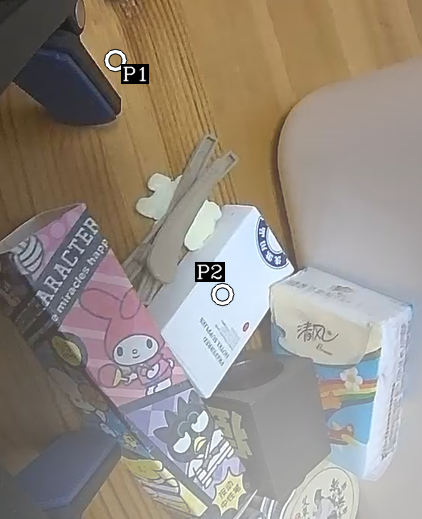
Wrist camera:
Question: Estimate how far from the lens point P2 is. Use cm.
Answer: 18 centimetres.

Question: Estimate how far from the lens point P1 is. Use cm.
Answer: 17 centimetres.

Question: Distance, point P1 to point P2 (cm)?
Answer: 8 centimetres.

